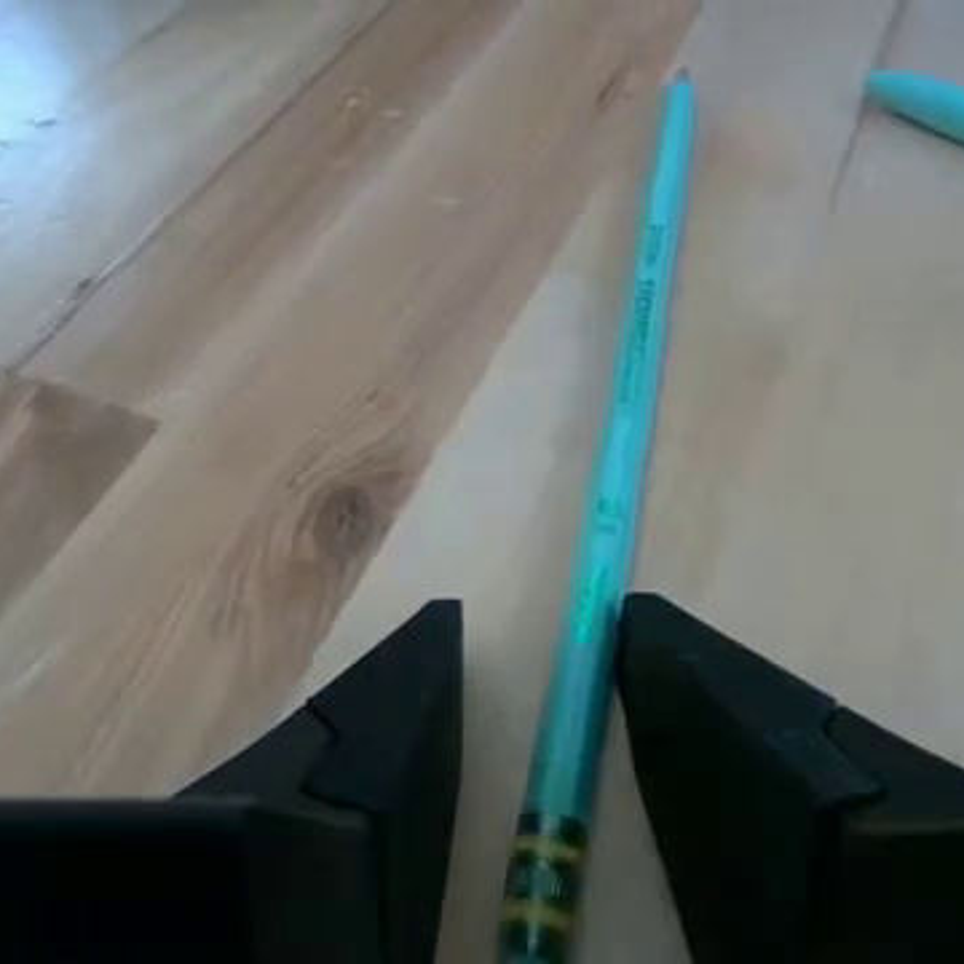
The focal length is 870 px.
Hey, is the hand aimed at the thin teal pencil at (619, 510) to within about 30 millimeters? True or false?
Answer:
true
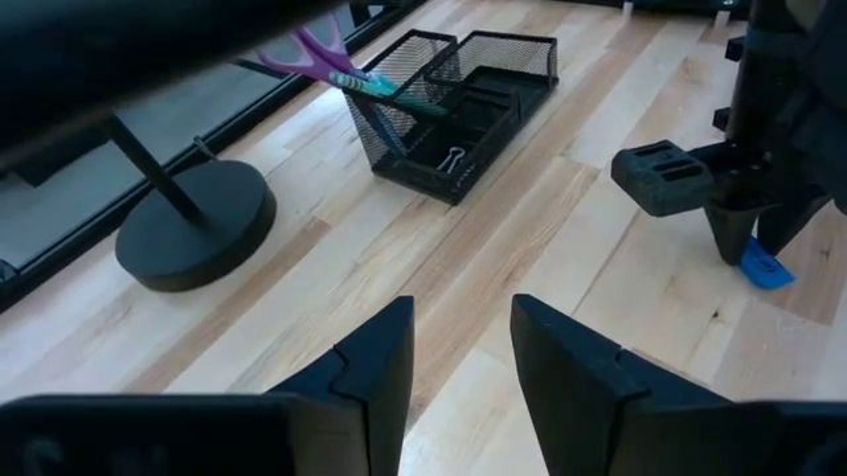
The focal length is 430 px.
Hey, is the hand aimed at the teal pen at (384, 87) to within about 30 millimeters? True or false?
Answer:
false
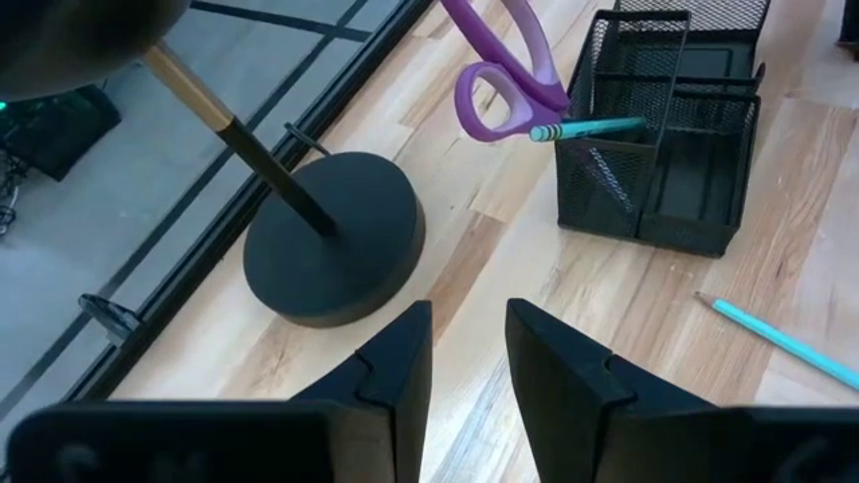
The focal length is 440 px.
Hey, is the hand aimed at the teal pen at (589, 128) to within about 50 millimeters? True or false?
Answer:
false
